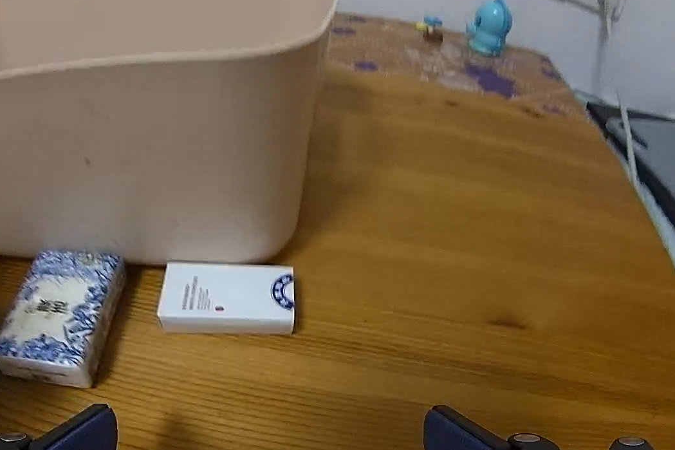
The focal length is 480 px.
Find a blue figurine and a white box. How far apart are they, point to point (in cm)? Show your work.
Blue figurine: pixel (490, 27), depth ≈ 43.2 cm
White box: pixel (229, 297), depth ≈ 20.5 cm
Offset in the image plane ≈ 38.9 cm
Depth offset = 43.2 − 20.5 = 22.7 cm
Total distance = √(offset in the image plane² + depth offset²) = √(38.9² + 22.7²) = 45.0 cm
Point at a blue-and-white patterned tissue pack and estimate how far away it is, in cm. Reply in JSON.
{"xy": [62, 317], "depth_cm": 18.7}
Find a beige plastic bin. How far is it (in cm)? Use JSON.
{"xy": [87, 123], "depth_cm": 15.4}
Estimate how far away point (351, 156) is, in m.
0.302
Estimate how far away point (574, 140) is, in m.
0.347
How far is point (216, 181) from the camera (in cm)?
17.8
